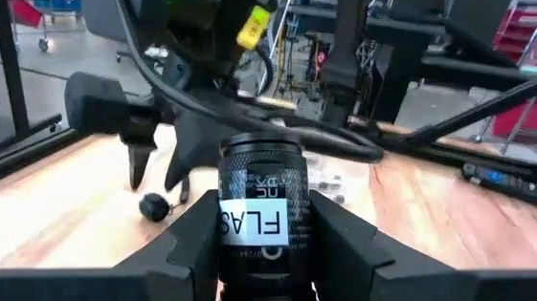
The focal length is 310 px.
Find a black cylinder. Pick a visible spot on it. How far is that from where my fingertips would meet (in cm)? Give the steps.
Where the fingertips would meet: at (262, 203), depth: about 11.0 cm
Black cylinder: at (265, 222), depth: about 8.2 cm
Ahead = object depth - fingertip depth = 8.2 - 11.0 = -2.8 cm
Right of the fingertips: about -0.2 cm
Down from the fingertips: about 0.0 cm
Distance = sqrt(ahead^2 + right^2 + down^2) = sqrt((-2.8)^2 + (-0.2)^2 + 0.0^2) = 2.8 cm
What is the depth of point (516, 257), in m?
0.350
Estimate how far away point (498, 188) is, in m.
0.486
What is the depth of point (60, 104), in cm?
237.8
